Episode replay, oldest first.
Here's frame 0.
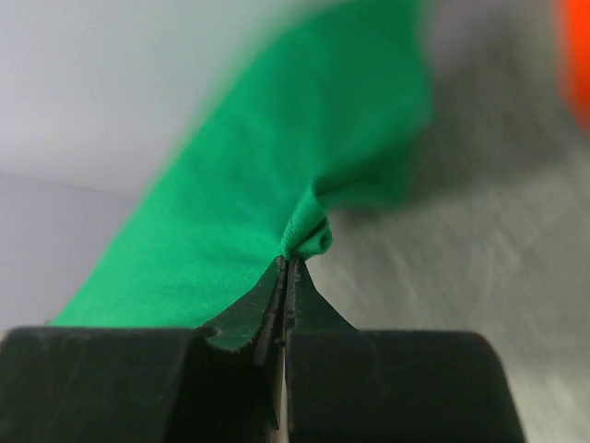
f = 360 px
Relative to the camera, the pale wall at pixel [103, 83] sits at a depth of 21.0 in.
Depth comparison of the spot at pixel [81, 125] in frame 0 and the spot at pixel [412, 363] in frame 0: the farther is the spot at pixel [81, 125] in frame 0.
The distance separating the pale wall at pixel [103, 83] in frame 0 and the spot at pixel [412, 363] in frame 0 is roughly 24.6 in.
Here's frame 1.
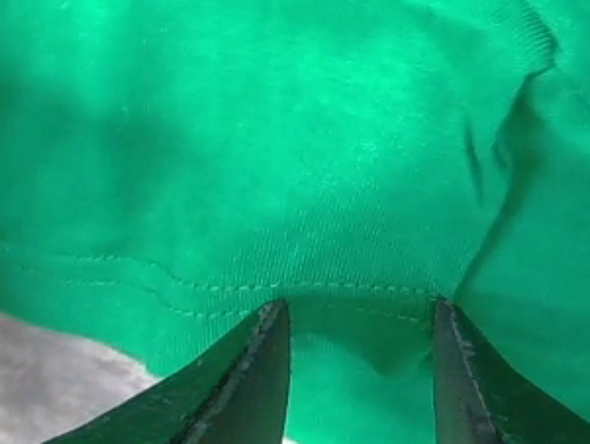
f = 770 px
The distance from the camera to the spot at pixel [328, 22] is 5.4 in.
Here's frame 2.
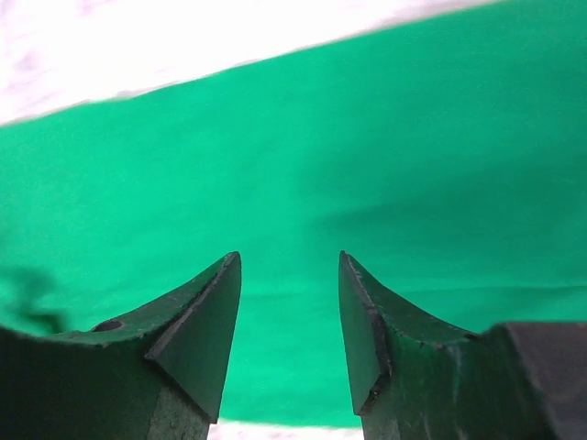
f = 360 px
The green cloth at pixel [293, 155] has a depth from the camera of 7.6 in.
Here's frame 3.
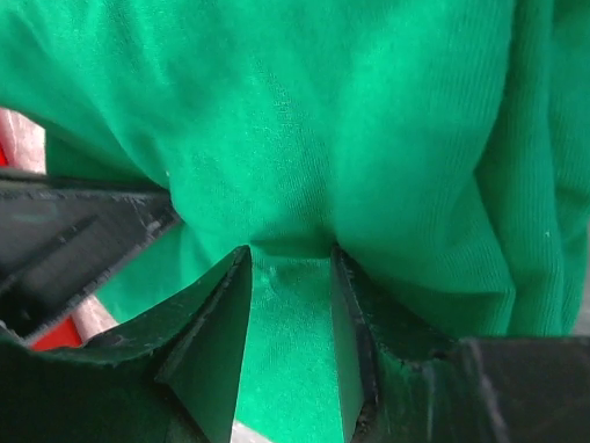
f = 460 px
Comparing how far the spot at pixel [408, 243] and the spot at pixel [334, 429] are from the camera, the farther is the spot at pixel [334, 429].
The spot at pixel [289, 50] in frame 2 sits 7.1 in from the camera.
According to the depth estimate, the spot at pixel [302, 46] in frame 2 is 7.0 in from the camera.
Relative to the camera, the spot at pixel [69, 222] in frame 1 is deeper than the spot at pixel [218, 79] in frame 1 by 1.3 in.
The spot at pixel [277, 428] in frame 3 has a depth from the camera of 7.6 in.
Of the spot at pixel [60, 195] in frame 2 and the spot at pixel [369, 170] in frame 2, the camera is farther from the spot at pixel [60, 195] in frame 2.
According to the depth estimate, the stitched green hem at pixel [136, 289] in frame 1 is 7.4 in from the camera.
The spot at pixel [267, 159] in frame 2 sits 7.8 in from the camera.
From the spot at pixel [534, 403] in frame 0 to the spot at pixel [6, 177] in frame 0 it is 40.9 in.
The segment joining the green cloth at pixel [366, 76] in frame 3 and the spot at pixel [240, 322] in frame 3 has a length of 3.0 in.
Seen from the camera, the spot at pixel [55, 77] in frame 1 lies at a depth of 6.7 in.
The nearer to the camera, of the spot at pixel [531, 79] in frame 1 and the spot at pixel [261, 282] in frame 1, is the spot at pixel [531, 79] in frame 1.
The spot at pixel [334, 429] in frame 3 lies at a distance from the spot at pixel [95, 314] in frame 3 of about 12.1 in.
